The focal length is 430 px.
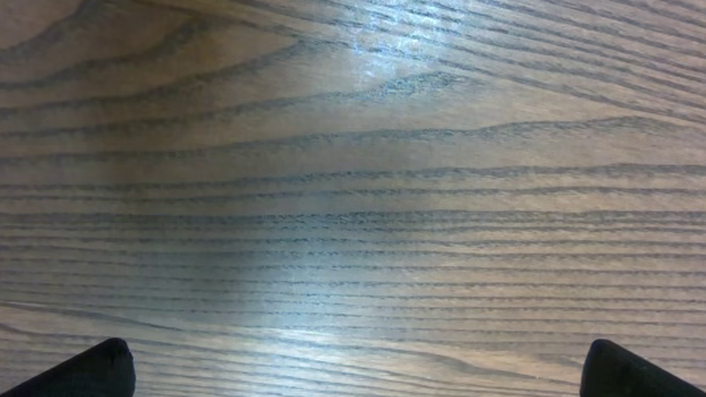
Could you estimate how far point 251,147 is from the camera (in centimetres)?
15.4

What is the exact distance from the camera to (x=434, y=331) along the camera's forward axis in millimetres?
196

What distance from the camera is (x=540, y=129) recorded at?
0.535 ft

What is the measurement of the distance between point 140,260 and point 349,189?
87mm

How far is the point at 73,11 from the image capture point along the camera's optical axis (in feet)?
0.433

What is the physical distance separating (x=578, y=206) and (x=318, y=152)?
11.0cm

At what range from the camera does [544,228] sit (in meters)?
0.180

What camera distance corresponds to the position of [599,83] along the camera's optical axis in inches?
6.24

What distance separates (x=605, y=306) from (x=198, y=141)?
195 millimetres

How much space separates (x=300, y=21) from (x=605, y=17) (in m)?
0.105

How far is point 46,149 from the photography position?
14.7 centimetres

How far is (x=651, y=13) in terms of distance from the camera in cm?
15.1

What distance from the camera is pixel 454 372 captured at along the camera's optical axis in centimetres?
20.8

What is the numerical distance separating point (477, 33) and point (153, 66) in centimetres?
10.8

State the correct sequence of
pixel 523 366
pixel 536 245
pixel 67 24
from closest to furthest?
pixel 67 24 < pixel 536 245 < pixel 523 366

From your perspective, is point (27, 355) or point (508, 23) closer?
point (508, 23)

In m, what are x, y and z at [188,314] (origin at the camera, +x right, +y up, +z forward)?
(-0.070, -0.049, 0.179)

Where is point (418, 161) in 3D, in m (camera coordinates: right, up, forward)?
(0.025, 0.014, 0.163)

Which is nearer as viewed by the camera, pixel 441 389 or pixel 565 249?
pixel 565 249

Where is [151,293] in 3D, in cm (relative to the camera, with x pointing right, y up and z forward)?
(-8.3, -3.9, 17.3)

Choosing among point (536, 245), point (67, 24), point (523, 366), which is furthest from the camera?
point (523, 366)

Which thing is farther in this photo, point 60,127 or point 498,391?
point 498,391

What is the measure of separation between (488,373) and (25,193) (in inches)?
8.43
